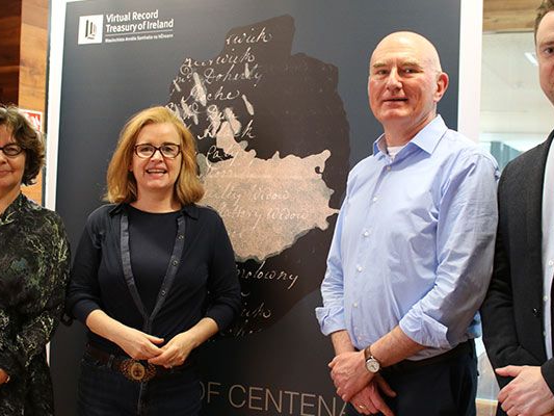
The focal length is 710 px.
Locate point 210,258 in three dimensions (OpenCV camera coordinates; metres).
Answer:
(-0.25, 0.19, 2.67)

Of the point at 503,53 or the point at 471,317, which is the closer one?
the point at 471,317

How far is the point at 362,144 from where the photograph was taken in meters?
2.83

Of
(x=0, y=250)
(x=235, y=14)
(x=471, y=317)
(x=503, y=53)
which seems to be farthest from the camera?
(x=503, y=53)

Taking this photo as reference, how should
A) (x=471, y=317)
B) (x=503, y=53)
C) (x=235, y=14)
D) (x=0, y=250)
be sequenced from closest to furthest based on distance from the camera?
(x=471, y=317) → (x=0, y=250) → (x=235, y=14) → (x=503, y=53)

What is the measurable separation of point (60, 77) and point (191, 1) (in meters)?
0.76

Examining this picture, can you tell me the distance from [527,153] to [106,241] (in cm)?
152

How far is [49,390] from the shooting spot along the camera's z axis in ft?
8.76

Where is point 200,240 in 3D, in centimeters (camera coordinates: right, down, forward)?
(-29, 12, 264)

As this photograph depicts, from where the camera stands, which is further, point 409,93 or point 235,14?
point 235,14

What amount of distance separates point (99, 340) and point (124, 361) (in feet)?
0.51

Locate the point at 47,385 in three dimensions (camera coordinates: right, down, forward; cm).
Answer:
(-86, 66, 267)

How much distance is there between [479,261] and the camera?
2.00 meters

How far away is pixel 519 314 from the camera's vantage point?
73.9 inches

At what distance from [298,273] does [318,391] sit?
483 millimetres

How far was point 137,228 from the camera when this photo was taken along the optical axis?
8.69ft

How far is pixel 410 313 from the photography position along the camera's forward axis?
2038 mm

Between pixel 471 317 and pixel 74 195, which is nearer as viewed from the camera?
pixel 471 317

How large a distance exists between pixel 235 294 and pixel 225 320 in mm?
117

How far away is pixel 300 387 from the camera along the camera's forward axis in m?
2.90

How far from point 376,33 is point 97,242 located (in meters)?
1.36

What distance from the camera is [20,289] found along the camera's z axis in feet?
8.41

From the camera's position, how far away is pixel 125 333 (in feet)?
8.14
